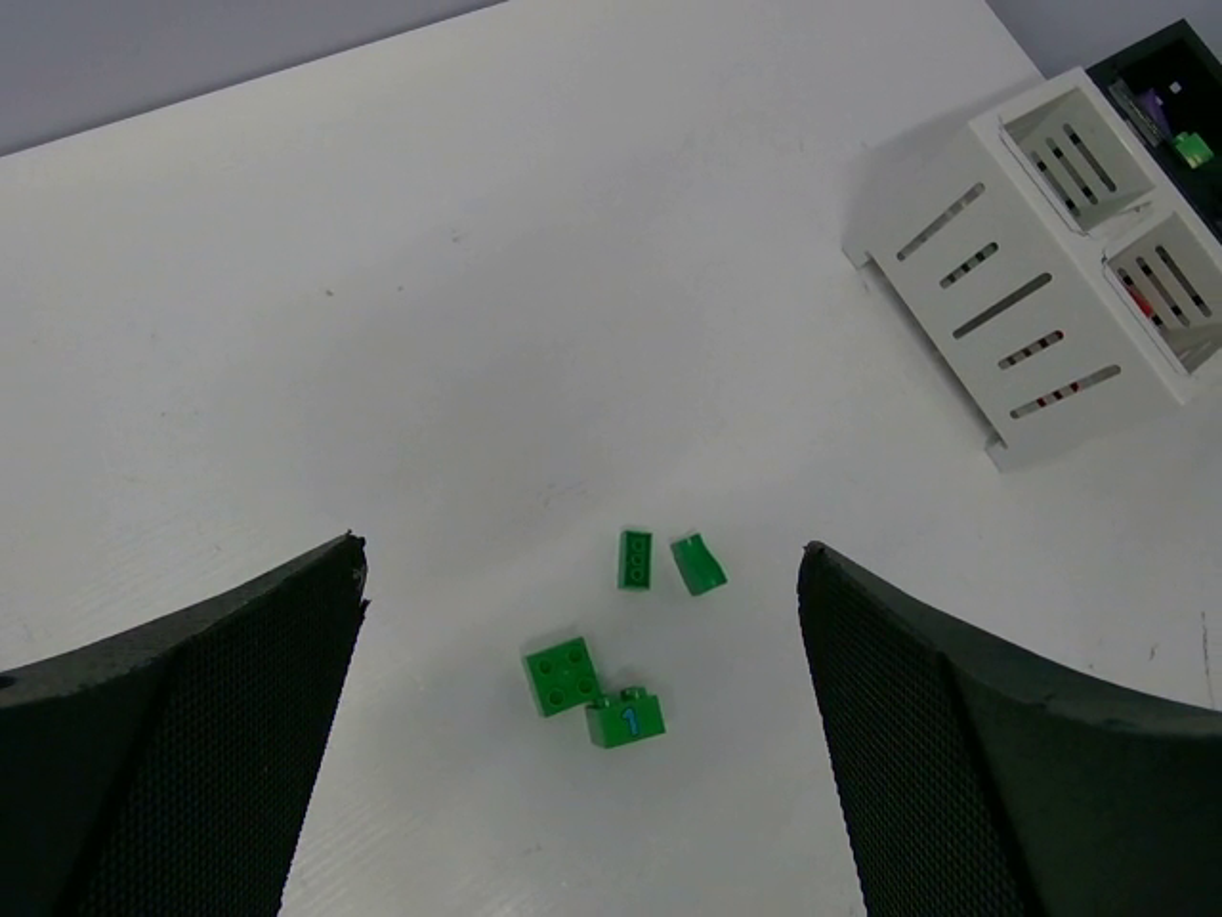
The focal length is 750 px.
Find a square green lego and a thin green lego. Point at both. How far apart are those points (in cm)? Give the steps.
Square green lego: at (562, 673), depth ≈ 37.7 cm
Thin green lego: at (634, 543), depth ≈ 41.3 cm
Difference across the image ≈ 7.2 cm
Depth difference = 41.3 − 37.7 = 3.6 cm
Distance = √(difference across the image² + depth difference²) = √(7.2² + 3.6²) = 8.0 cm
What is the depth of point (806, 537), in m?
0.452
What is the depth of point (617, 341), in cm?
45.7
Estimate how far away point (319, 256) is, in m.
0.425
